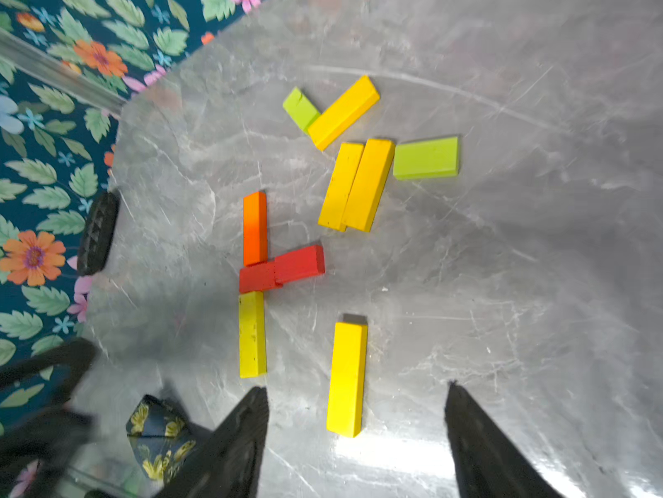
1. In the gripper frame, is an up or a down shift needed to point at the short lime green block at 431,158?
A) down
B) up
B) up
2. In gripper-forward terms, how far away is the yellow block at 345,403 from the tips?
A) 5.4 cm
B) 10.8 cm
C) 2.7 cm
B) 10.8 cm
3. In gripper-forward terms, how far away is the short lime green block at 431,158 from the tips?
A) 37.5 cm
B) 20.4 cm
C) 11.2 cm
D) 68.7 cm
B) 20.4 cm
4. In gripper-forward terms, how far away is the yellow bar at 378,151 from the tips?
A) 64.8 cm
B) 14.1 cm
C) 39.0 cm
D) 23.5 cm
D) 23.5 cm
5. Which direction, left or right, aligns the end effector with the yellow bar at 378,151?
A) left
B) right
B) right
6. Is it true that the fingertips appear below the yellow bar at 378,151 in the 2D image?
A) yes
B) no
A) yes
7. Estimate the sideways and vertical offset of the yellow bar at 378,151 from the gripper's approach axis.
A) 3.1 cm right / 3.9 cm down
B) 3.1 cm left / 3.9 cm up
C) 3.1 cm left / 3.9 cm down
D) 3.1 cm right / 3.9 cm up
D) 3.1 cm right / 3.9 cm up
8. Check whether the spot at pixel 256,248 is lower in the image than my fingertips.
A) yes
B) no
B) no
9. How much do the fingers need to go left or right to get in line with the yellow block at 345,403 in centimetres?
0.2 cm left
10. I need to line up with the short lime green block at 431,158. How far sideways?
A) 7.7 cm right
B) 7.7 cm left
A) 7.7 cm right
